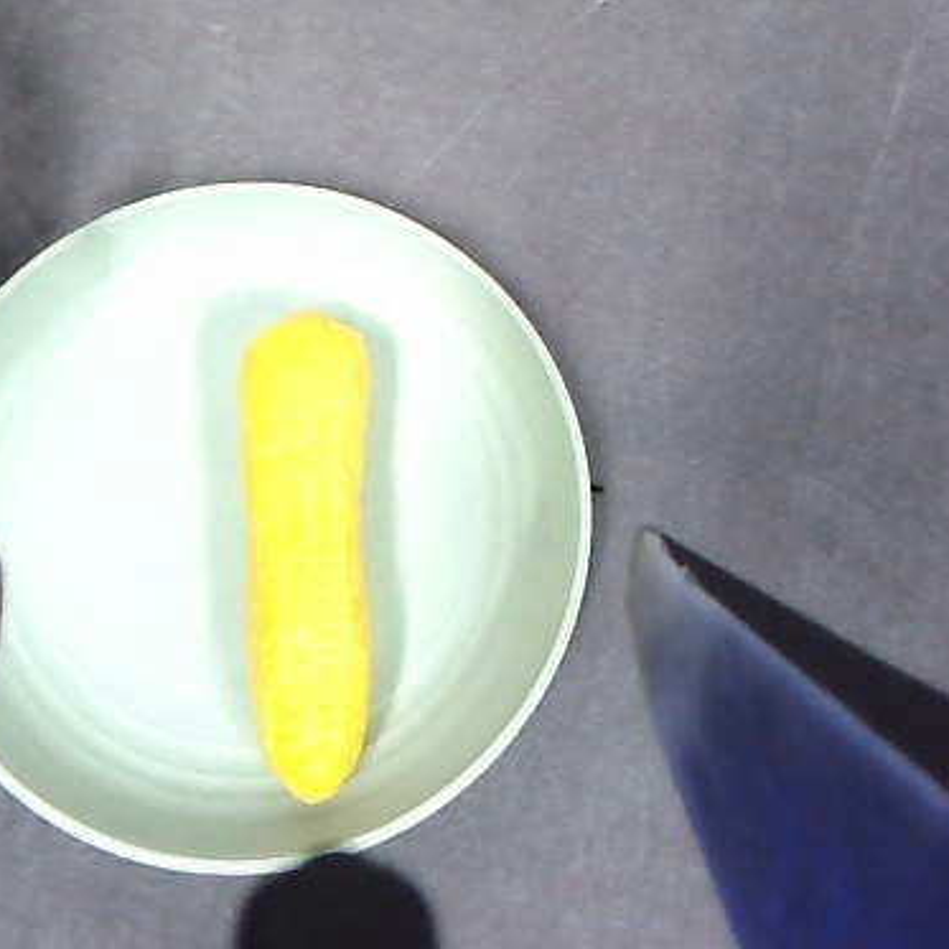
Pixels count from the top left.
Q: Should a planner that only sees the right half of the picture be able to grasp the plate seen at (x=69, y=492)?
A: no
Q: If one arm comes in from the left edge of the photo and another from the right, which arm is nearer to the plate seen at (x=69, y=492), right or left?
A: left
